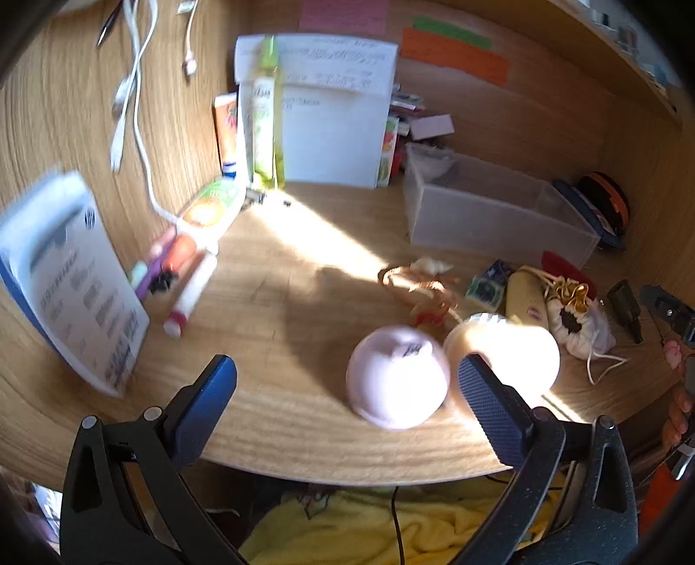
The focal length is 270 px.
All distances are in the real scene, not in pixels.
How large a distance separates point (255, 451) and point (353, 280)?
162 mm

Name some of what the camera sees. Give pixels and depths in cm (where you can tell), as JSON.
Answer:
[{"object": "pale pink round pot", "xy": [398, 378], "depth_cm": 12.9}, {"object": "white paper stand", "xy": [330, 113], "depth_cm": 30.8}, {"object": "leaflet", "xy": [74, 283]}, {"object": "cream round pot", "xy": [508, 348], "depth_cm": 13.5}]

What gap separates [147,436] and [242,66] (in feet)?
1.307

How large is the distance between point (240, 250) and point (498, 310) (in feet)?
0.849

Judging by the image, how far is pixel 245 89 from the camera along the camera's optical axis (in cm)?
27.2

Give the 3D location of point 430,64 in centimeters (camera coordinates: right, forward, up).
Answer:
(14.2, 33.1, 37.6)

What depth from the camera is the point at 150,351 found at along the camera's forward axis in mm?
160

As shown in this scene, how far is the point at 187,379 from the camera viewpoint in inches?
6.00

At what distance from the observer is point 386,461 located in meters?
0.131

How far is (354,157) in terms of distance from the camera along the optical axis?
1.151 feet

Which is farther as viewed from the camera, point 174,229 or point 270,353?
point 174,229

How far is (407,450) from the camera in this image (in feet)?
0.448

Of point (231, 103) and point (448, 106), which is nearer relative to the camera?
point (231, 103)

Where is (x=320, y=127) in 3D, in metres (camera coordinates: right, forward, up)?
(-0.038, 0.323, 0.211)

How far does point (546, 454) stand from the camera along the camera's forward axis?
4.2 cm

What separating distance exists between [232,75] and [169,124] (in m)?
0.172

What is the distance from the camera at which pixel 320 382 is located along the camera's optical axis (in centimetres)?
16.7

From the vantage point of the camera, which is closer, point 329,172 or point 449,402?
point 449,402
